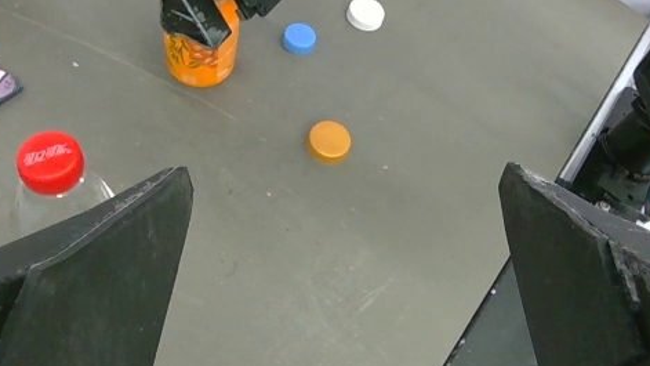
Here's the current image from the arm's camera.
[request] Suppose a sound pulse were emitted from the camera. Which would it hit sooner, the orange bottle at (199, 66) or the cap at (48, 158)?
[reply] the cap
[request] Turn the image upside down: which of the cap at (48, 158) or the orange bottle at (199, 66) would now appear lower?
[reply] the orange bottle
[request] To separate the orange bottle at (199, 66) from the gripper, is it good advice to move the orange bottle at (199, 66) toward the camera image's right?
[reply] no
